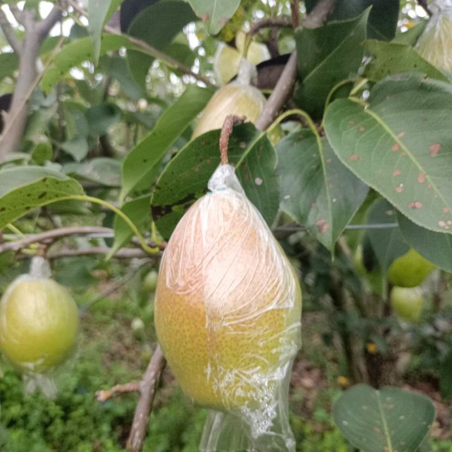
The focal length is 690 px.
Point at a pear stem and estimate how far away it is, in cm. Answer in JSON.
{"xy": [227, 134], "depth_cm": 33.9}
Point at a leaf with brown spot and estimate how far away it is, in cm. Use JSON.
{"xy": [317, 187], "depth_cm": 40.1}
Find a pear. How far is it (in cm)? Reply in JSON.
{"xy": [227, 304], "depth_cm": 32.2}
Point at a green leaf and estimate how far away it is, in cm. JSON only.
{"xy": [203, 168], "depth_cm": 38.3}
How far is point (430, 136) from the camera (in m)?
0.356
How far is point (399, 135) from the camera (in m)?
0.365
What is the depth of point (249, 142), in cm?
38.8
